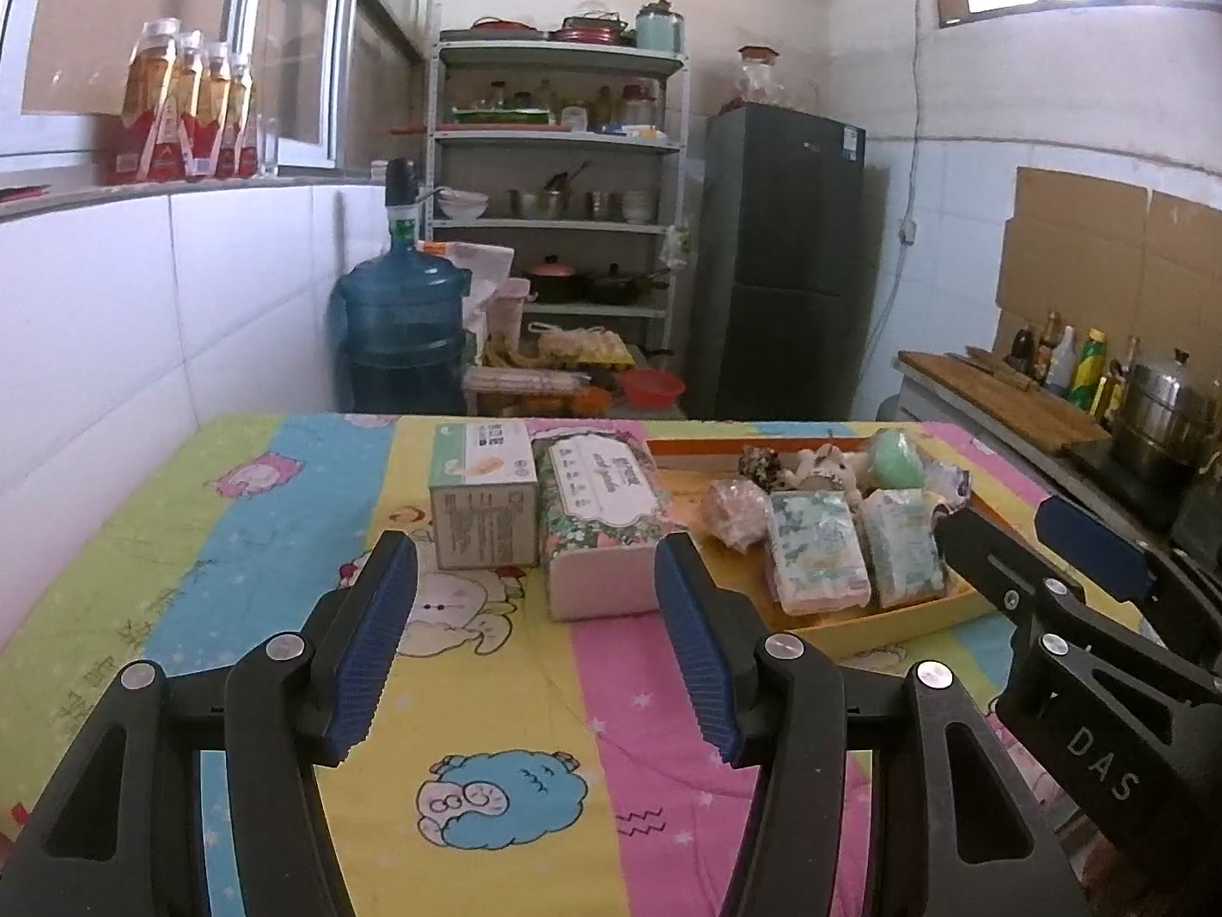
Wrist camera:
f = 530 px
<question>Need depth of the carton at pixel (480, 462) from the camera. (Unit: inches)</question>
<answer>12.8 inches or so.</answer>
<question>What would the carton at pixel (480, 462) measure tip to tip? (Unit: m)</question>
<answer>It measures roughly 0.101 meters.</answer>
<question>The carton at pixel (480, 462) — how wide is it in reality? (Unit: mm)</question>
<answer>Somewhere near 62 millimeters.</answer>
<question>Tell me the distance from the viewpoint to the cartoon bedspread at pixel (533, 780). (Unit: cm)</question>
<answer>Roughly 19.2 centimeters from the viewpoint.</answer>
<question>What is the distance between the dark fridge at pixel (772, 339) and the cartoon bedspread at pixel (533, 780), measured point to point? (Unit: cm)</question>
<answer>Around 204.0 centimeters, point to point.</answer>
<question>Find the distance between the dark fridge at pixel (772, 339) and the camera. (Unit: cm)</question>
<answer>196.0 centimeters or so.</answer>
